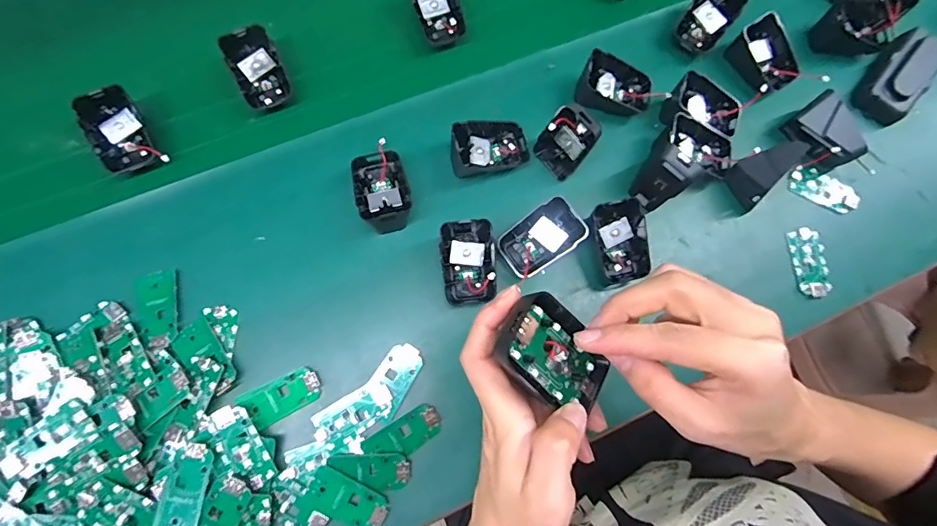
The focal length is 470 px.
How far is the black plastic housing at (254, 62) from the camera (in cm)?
42.6
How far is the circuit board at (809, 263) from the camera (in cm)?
43.3
